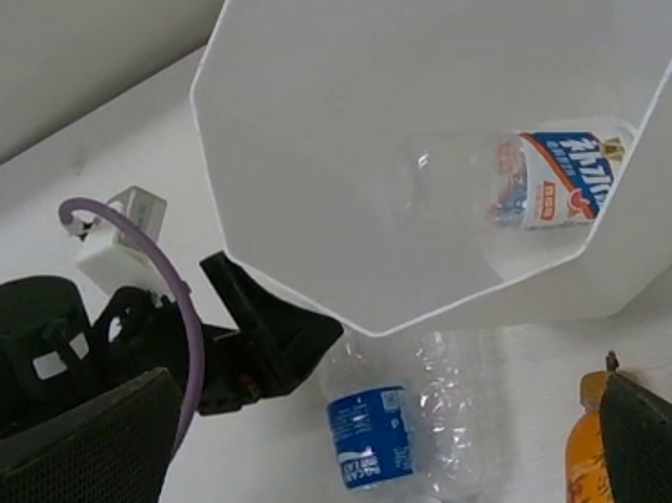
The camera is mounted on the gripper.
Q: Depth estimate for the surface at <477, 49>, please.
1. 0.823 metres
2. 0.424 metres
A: 2
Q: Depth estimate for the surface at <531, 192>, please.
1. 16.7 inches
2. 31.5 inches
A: 1
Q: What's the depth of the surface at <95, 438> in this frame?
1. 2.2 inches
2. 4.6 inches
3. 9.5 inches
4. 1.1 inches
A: 2
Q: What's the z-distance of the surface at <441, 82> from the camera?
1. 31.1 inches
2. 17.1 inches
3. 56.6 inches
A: 2
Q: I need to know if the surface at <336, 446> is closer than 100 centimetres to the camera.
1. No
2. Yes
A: 2
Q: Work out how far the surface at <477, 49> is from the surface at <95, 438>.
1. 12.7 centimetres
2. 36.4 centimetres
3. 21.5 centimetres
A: 2
